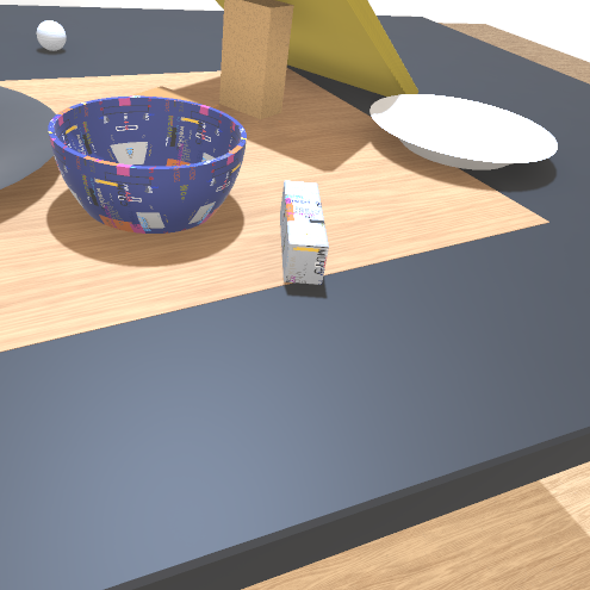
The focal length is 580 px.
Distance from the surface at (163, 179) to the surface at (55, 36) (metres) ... 0.393 metres
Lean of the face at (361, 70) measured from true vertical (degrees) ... 56°
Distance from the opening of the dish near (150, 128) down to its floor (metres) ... 0.045 metres
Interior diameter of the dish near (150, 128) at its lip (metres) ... 0.107 metres
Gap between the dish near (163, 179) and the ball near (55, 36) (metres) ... 0.280 metres
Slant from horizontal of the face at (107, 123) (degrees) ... 79°
